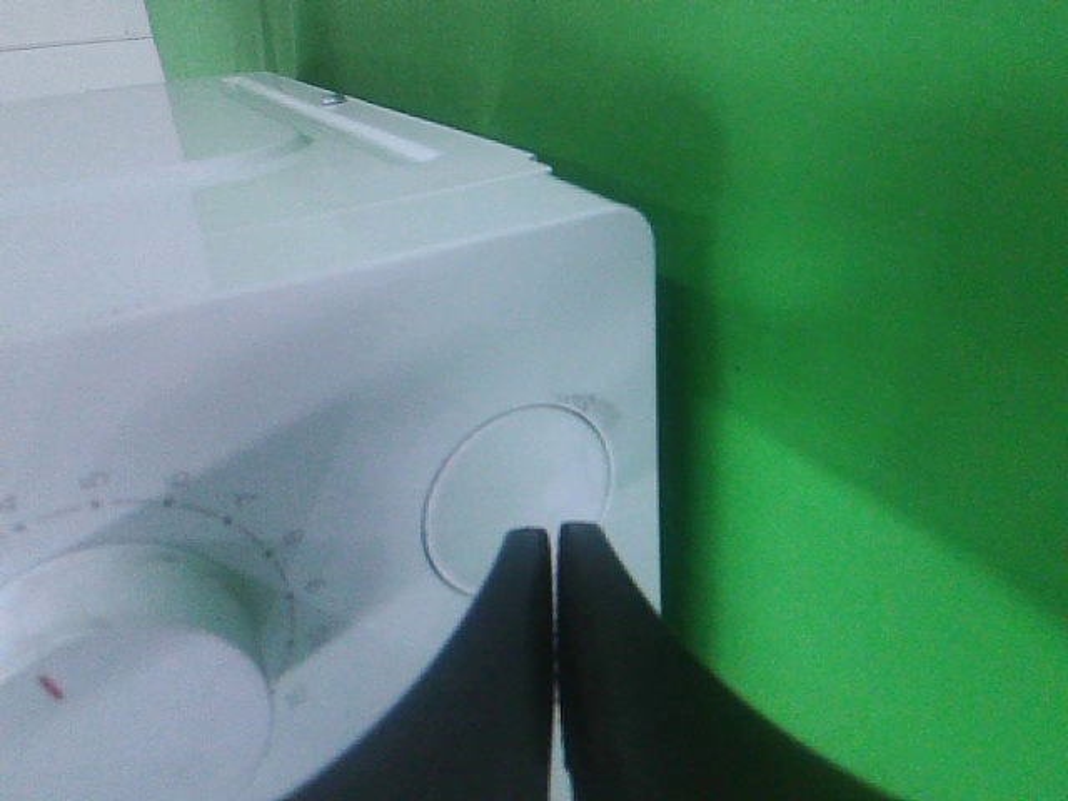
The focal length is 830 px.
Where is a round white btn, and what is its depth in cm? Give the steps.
Position in the image: (486, 484)
Edges: (423, 537), (601, 438)
Apparent size = √((601 − 423)² + (537 − 438)²) = 204 px
Actual size ≈ 3.4 cm
Distance = focal length × actual size ÷ apparent size = 830 × 3.4 ÷ 204 = 13.8 cm
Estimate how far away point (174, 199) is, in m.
0.154
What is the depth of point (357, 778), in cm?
6.4
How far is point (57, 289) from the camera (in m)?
0.111
